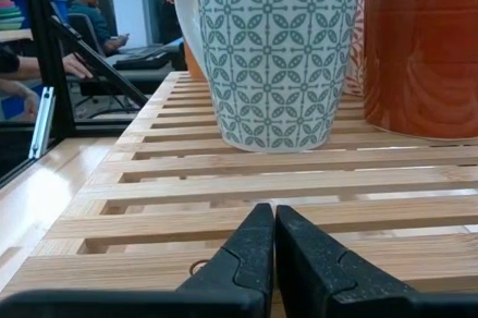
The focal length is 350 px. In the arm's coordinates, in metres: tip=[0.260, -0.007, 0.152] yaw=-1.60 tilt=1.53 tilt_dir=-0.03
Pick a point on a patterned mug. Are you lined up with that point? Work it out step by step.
Patterned mug: at (269, 49)
Spot straight below the gripper: (274, 249)
Error right in the picture: about 0.003 m
Error up in the picture: about 0.073 m
Picture right, in the arm's axes = (cos(yaw), sin(yaw)) = (cos(-1.60), sin(-1.60)) = (-0.029, -1.000)
Picture up, in the arm's axes = (-sin(yaw), cos(yaw)) = (1.000, -0.029)
Move = error right * picture right + error up * picture up = 0.003 * (-0.029, -1.000) + 0.073 * (1.000, -0.029) = (0.073, -0.005) m
Target = tip + move = (0.260, -0.007) + (0.073, -0.005) = (0.333, -0.012) m
Length of the move = sqrt(0.073^2 + (-0.005)^2) = 0.073 m
Lined up (within 0.02 m)? 0.073 >= 0.02, so no
